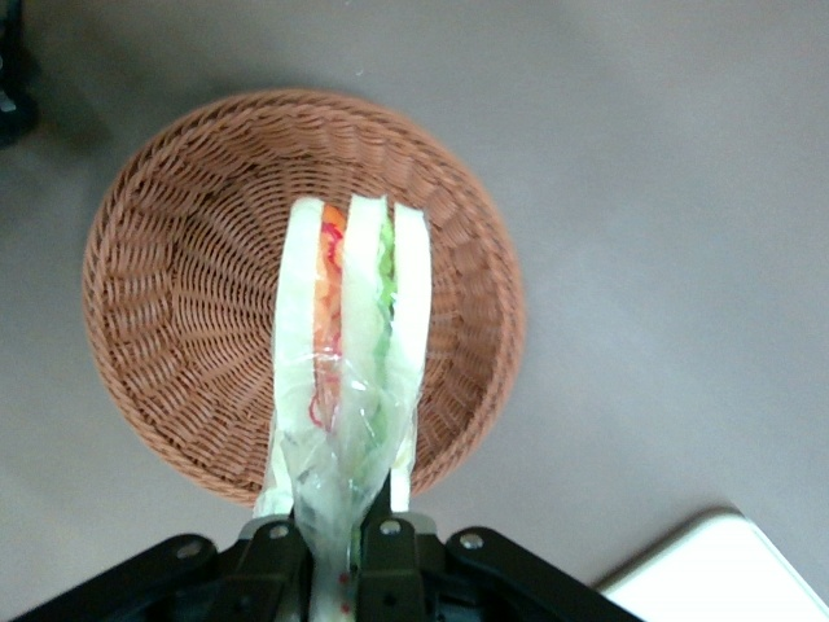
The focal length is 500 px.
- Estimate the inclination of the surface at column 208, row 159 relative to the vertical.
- 26°
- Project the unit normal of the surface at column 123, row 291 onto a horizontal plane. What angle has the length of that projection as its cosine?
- 26°
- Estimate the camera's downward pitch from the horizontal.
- 76°
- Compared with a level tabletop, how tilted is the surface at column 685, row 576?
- 1°
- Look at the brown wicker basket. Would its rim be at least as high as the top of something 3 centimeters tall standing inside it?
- yes
